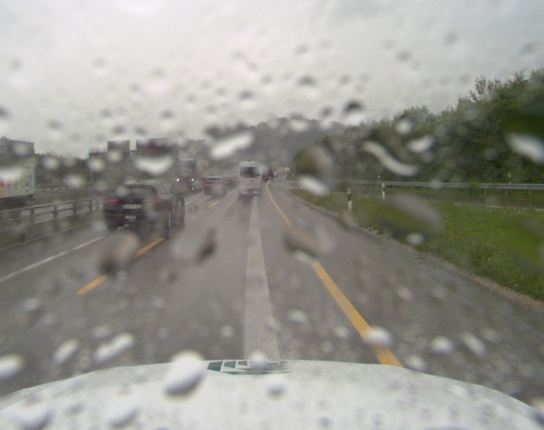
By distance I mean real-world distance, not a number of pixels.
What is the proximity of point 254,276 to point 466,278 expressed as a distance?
3.04m

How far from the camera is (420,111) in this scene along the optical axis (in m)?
66.8

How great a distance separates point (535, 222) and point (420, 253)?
608 cm

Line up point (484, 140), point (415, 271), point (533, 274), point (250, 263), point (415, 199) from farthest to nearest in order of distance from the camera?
point (484, 140), point (415, 199), point (250, 263), point (415, 271), point (533, 274)

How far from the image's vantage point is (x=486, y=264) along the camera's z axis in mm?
8289

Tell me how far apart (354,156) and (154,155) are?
5485 centimetres

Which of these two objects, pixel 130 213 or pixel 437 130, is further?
pixel 437 130

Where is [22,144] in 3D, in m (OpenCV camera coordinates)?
(-10.05, -2.79, 19.16)

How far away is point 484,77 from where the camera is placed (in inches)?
1825

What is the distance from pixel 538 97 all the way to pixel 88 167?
28582 mm

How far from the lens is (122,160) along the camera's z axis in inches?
492

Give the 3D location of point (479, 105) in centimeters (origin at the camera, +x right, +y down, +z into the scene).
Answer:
(1683, -897, 4111)

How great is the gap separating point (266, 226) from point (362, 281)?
7505 mm

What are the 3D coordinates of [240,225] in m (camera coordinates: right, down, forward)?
(-2.48, 0.71, 37.46)

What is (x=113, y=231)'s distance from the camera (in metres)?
12.6

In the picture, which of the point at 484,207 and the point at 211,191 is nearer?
the point at 484,207

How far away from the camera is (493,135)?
1417 inches

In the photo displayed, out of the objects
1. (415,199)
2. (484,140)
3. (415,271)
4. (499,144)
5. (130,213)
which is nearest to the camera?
(415,271)

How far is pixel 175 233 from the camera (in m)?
12.8

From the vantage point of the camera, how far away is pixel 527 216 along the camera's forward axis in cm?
1520

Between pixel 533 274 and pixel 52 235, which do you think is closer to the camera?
pixel 533 274

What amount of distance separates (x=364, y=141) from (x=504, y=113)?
27843 millimetres

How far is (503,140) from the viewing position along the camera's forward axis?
38113mm
